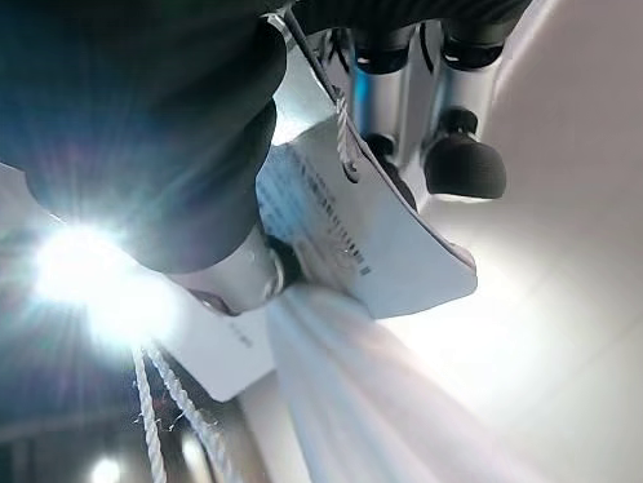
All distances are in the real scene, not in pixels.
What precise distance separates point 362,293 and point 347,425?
4.7 centimetres

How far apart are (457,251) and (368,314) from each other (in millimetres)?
37

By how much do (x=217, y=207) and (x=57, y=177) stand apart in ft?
0.095

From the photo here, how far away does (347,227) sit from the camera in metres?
0.134

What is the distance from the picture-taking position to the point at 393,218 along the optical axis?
0.126 metres

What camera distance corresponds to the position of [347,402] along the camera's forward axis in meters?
0.113

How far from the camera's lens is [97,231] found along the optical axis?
8.4cm

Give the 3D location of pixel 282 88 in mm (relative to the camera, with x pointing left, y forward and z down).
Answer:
(11, 117, -43)

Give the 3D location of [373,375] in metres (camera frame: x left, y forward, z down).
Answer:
(-0.017, 0.125, 0.042)

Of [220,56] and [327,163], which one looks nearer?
[220,56]

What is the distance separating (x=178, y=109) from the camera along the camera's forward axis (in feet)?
0.213

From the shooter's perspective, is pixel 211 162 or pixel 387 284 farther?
pixel 387 284

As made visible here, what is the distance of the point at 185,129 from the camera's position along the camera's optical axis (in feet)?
0.223

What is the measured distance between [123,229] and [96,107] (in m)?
0.029

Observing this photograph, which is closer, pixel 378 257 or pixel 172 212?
pixel 172 212

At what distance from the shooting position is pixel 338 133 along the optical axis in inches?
4.95

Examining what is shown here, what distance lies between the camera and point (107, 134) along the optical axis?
6.6 centimetres

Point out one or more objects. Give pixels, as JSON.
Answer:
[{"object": "tag", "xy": [364, 225]}]
